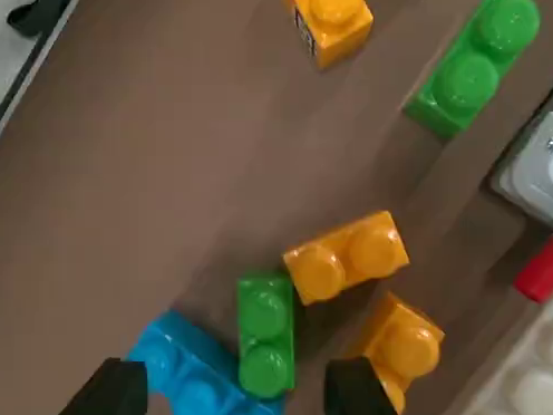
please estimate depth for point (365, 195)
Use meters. 0.270m
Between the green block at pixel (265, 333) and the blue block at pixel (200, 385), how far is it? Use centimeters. 4.7cm
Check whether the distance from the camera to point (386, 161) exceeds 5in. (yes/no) yes
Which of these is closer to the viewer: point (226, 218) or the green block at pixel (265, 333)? the green block at pixel (265, 333)
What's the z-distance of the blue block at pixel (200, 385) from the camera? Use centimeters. 22.6cm
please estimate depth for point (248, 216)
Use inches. 10.9in
